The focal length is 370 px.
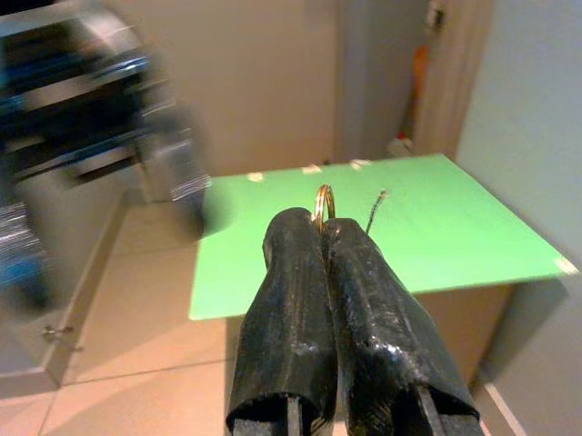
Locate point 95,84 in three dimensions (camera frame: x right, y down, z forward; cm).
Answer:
(-6.7, -4.6, 12.3)

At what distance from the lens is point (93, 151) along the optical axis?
13.9 centimetres

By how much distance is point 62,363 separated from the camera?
1008mm

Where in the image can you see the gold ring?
(325, 198)

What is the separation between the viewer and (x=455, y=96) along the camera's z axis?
42.12 inches

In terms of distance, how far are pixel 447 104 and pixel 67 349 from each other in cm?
135.0

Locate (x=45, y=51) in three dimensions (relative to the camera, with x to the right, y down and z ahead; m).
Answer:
(-0.077, -0.053, 0.113)

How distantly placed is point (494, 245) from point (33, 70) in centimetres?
68.9

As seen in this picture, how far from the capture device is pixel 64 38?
114 millimetres

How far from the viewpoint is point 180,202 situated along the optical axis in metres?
0.12

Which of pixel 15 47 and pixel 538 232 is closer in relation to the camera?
pixel 15 47

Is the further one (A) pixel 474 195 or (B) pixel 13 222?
(A) pixel 474 195

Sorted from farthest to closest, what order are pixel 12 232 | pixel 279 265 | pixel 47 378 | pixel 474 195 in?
pixel 47 378, pixel 474 195, pixel 12 232, pixel 279 265

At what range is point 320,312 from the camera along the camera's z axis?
0.06m

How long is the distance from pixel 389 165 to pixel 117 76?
837 mm

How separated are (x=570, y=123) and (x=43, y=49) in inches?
28.63

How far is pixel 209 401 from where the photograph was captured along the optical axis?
931 millimetres

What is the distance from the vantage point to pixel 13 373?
928mm
